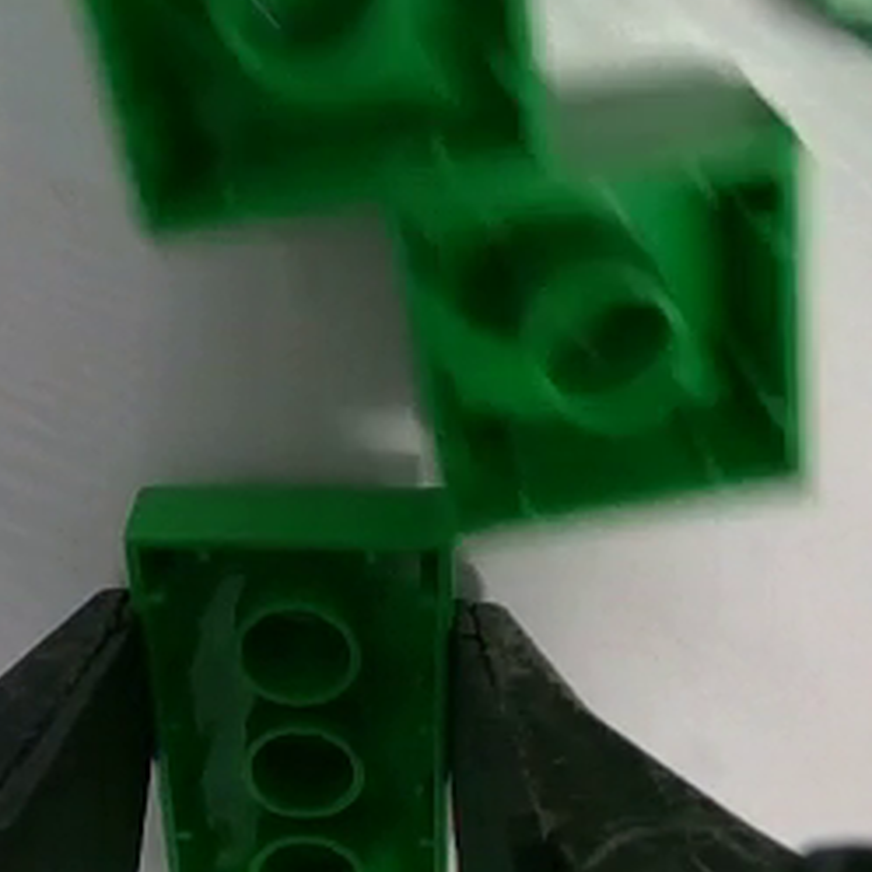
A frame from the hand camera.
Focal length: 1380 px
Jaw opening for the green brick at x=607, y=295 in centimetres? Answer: Probably around 3.0 centimeters.
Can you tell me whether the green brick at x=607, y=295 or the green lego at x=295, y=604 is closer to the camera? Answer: It looks like the green brick is nearer.
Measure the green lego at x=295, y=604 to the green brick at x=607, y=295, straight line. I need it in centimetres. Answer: About 4.4 centimeters apart.
